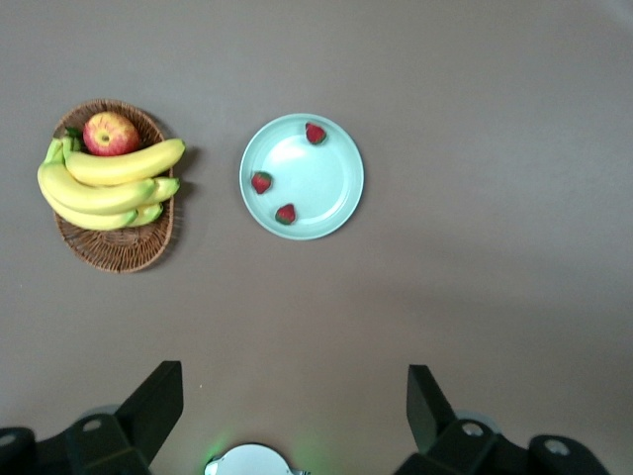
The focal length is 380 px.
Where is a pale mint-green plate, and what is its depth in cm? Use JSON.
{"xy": [319, 177], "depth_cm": 63.2}
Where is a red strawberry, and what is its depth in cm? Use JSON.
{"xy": [315, 134], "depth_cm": 59.6}
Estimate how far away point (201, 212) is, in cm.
65.4
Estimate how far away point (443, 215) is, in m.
0.640
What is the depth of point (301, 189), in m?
0.637
